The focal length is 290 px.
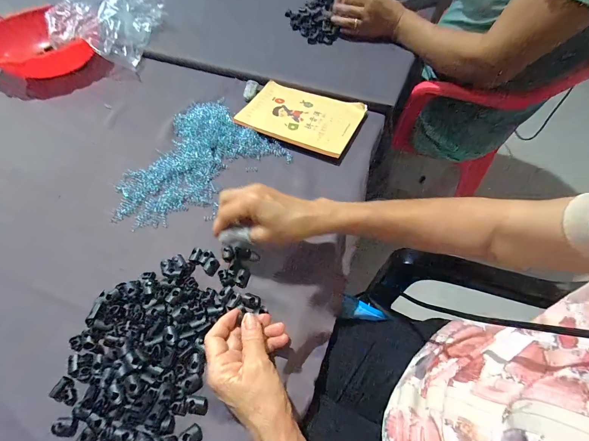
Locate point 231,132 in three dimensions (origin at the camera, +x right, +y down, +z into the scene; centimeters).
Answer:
(-11.1, -15.5, 51.6)

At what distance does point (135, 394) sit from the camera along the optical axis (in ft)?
0.98

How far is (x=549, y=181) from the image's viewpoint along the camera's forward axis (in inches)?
50.94

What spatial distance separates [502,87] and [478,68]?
0.07m

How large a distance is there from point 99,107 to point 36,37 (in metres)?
0.28

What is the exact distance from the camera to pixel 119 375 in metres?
0.31

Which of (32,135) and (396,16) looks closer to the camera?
(32,135)

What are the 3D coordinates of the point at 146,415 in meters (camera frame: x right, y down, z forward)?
(-0.146, 0.193, 0.287)

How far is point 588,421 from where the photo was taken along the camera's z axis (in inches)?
7.33

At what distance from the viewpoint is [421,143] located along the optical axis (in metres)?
0.77

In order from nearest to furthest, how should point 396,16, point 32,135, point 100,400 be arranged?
1. point 100,400
2. point 32,135
3. point 396,16

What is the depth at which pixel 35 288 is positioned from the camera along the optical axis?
0.41 metres

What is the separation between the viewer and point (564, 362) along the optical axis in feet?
0.72

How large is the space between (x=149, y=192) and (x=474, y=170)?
764mm

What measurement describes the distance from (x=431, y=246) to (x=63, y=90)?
0.81m

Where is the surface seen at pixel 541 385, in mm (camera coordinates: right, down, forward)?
(183, 123, 217)

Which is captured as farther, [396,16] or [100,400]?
[396,16]

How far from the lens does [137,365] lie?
31.2 centimetres

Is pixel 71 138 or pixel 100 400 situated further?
pixel 71 138

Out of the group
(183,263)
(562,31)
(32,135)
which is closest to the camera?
(183,263)

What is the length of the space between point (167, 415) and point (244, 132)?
41.8 centimetres

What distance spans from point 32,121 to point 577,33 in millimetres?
951

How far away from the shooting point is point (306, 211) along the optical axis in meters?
0.32
